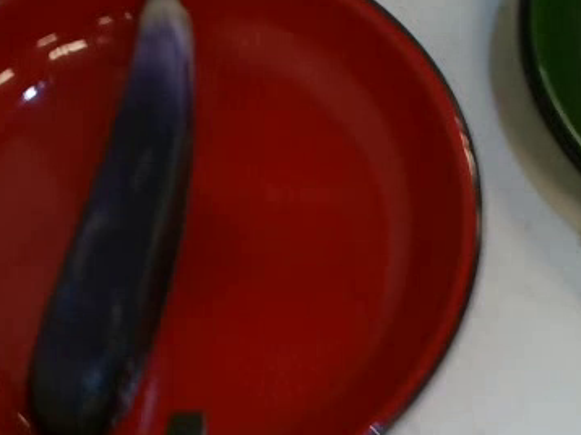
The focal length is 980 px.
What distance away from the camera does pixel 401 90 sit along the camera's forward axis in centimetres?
40.5

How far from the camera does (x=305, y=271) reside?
1.296 feet

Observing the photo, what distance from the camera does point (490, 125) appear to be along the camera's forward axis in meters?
0.425

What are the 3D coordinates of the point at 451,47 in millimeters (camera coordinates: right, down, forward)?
(71, -75, 442)

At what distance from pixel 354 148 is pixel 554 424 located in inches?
5.35

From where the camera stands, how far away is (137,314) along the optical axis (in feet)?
1.164

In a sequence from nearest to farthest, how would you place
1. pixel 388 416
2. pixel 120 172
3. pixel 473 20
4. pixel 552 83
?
pixel 388 416, pixel 120 172, pixel 552 83, pixel 473 20

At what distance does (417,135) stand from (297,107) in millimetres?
56

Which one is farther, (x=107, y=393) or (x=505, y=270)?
(x=505, y=270)

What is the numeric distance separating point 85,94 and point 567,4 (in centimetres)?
21.1

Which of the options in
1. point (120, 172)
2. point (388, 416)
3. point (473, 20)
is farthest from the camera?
point (473, 20)

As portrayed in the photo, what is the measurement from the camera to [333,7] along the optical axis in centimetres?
41.9

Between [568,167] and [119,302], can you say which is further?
[568,167]

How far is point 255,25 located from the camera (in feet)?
1.428

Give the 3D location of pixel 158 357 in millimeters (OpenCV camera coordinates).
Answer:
(-52, 55, 381)

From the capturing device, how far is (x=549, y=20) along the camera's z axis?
0.423 metres

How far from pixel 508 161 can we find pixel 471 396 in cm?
10.3

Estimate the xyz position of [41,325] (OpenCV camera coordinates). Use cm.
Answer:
(-9.1, 3.9, 35.2)

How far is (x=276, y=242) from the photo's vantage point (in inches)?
15.78

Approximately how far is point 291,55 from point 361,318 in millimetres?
123

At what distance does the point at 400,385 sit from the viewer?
0.345m

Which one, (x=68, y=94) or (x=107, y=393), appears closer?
(x=107, y=393)
